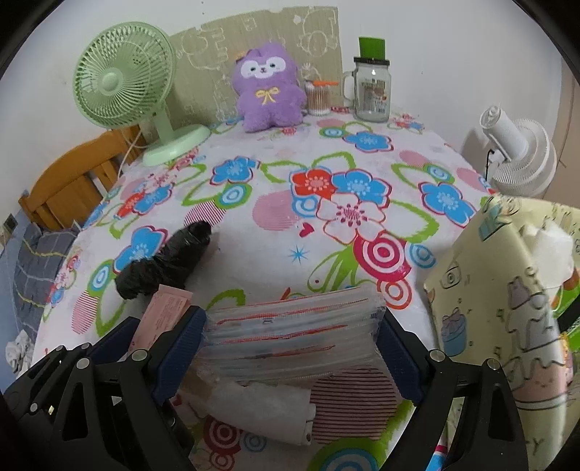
> Tell me the distance from the viewpoint to the point at [159, 267]. (Unit: millimeters) Return JSON.
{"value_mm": 166}
> Straight-line distance, the point at [224, 285] to the point at [401, 185]? (Unit: millimeters) Return JSON.
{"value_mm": 227}
> Measure how far the point at [268, 272] and the point at [209, 190] are from each other. (Unit: millimeters) Return JSON.
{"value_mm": 163}
> Is the point at [209, 190] more remote from the camera than the point at [268, 272]? Return JSON.
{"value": true}
> Find out if the point at [340, 308] is farther than 75 mm from the camera
Return JSON.
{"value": true}
> I'm trying to tell which is farther from the camera, the point at [401, 185] or the point at [224, 285]. Return JSON.
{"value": "point at [401, 185]"}
> Next, the distance between the point at [340, 308] and the point at [159, 267]. (Unit: millimeters) Return JSON.
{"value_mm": 148}
